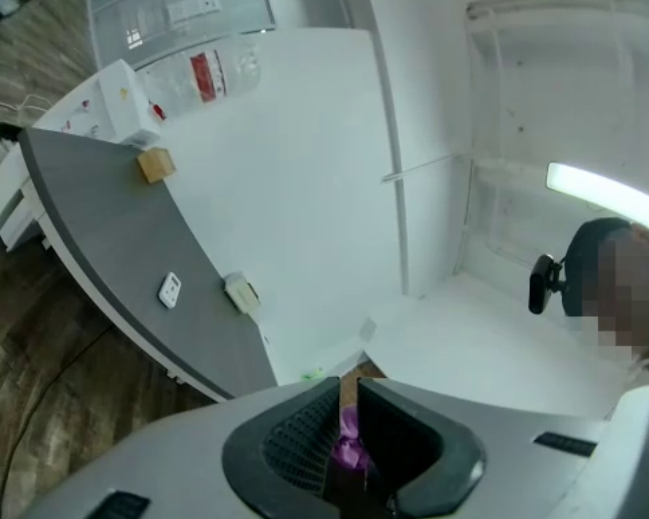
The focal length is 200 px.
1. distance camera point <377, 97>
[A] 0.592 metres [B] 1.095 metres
[B]
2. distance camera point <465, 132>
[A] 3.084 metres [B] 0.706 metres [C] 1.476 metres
[C]
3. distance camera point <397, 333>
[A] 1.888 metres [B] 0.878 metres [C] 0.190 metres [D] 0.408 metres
[A]
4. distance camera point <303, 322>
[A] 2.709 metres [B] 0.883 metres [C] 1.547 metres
[C]
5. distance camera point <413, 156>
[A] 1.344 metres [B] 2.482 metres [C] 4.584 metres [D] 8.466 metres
[A]
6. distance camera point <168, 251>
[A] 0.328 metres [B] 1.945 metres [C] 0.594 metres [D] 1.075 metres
[C]
